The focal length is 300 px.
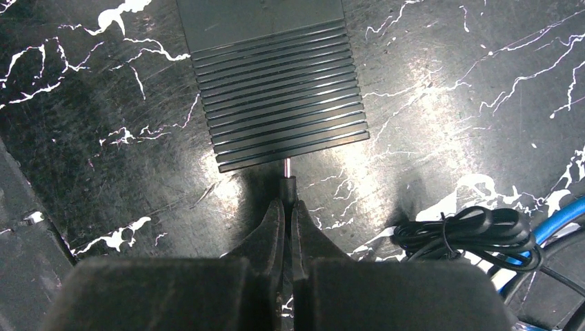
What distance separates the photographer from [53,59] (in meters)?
0.141

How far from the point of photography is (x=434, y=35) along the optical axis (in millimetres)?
148

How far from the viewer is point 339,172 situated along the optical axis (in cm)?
15.4

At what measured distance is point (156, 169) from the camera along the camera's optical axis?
150mm

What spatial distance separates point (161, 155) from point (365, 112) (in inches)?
4.13

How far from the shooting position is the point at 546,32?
0.495ft

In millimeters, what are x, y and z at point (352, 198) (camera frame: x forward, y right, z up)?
(156, 31, -15)

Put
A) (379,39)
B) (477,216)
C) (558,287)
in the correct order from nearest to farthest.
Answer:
(477,216)
(379,39)
(558,287)

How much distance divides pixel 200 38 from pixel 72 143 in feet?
0.268

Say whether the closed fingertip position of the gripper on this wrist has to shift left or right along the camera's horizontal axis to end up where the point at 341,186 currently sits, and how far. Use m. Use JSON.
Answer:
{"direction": "right", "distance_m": 0.027}

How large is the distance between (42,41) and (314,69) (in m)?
0.130

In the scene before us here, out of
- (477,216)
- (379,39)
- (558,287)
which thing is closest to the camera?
(477,216)

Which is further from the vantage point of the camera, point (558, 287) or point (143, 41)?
point (558, 287)

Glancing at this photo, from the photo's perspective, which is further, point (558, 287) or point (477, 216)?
point (558, 287)

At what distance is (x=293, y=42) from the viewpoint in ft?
0.480

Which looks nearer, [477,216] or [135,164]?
[477,216]

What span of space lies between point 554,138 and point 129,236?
0.753ft

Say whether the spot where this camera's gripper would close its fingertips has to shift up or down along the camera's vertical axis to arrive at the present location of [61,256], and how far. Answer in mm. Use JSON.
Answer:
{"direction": "down", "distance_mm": 27}

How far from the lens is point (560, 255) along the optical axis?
16.6 cm

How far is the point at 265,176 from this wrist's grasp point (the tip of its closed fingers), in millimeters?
20

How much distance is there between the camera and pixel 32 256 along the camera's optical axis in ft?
0.506

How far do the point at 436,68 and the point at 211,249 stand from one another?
5.83 inches

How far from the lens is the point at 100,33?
0.463 ft

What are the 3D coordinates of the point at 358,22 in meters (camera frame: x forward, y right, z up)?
(0.146, 0.032, 0.072)

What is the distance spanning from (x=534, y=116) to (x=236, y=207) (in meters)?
0.163

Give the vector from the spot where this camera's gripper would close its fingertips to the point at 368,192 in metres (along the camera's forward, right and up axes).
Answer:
(0.007, 0.041, 0.006)

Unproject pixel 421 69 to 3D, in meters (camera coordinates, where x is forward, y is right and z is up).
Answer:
(0.150, 0.065, 0.050)
